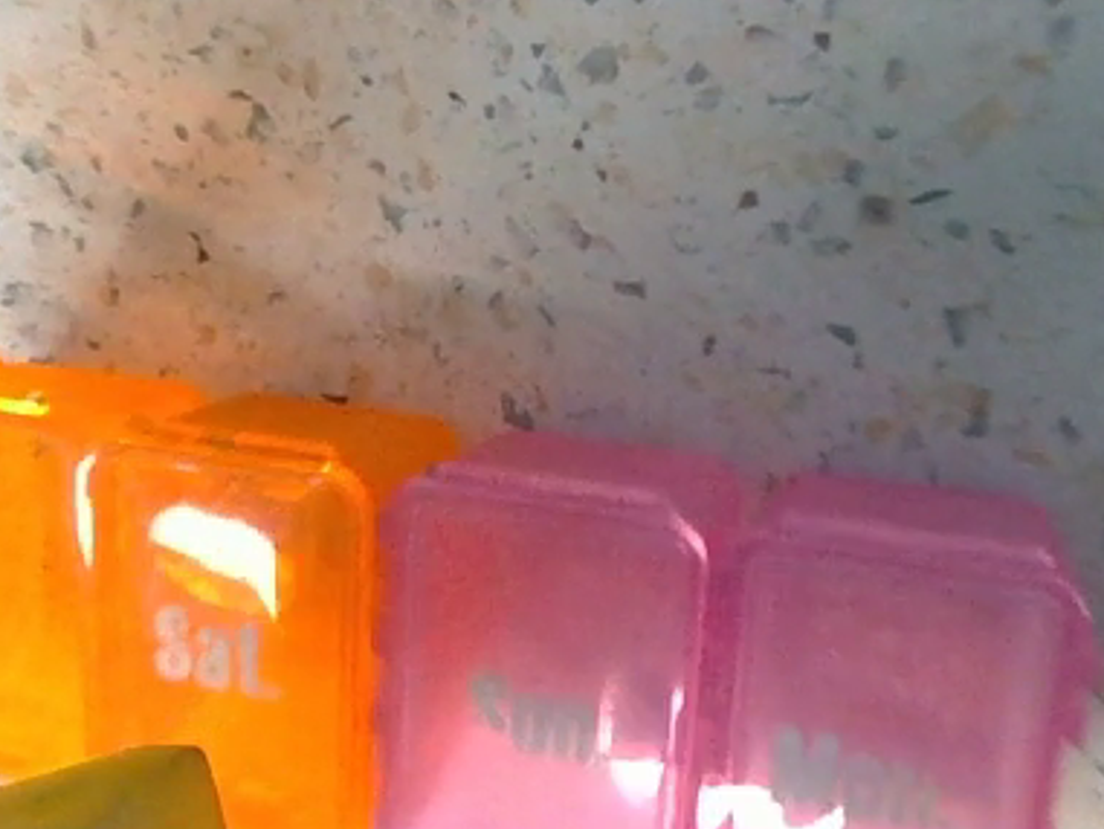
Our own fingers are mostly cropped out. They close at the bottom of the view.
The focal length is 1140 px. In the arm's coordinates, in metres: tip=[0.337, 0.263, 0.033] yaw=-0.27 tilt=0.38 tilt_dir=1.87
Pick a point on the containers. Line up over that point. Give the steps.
Containers: pixel (589, 720)
Going straight down, the gripper lands at: (696, 801)
Gap right in the image: about -0.008 m
Gap up in the image: about 0.007 m
Image right, in the arm's axes = (cos(yaw), sin(yaw)) = (cos(-0.27), sin(-0.27)) = (0.964, -0.267)
Image up, in the arm's axes = (-sin(yaw), cos(yaw)) = (0.267, 0.964)
Move = gap right * image right + gap up * image up = -0.008 * (0.964, -0.267) + 0.007 * (0.267, 0.964) = (-0.006, 0.009) m
New position = tip + move = (0.337, 0.263) + (-0.006, 0.009) = (0.331, 0.272) m
Distance to move = sqrt((-0.006)^2 + 0.009^2) = 0.011 m
Already lined up (within 0.02 m)? 0.011 < 0.02, so yes
